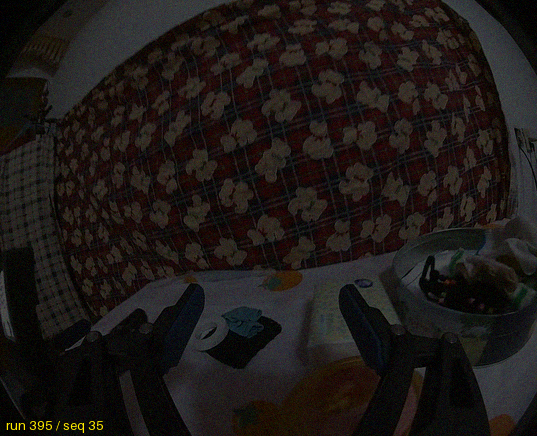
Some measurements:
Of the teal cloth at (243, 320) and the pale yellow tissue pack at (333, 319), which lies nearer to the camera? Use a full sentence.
The nearer to the camera, of the teal cloth at (243, 320) and the pale yellow tissue pack at (333, 319), is the pale yellow tissue pack.

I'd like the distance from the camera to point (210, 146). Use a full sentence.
Measured from the camera, point (210, 146) is 395 millimetres away.

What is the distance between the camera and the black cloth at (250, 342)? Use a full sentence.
The black cloth at (250, 342) is at a depth of 231 millimetres.

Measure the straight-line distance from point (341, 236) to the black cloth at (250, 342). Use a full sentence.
The distance of point (341, 236) from the black cloth at (250, 342) is about 289 millimetres.

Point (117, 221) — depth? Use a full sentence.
In camera coordinates, point (117, 221) has a depth of 500 millimetres.

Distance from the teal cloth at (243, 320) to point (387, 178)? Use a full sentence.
The segment joining point (387, 178) and the teal cloth at (243, 320) has a length of 374 millimetres.

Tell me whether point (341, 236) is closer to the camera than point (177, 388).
No.

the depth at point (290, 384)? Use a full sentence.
The distance from the camera to point (290, 384) is 170 millimetres.

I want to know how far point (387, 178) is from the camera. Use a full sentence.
Along the camera's viewing axis, point (387, 178) is 365 millimetres out.

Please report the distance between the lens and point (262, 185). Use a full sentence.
In camera coordinates, point (262, 185) has a depth of 403 millimetres.

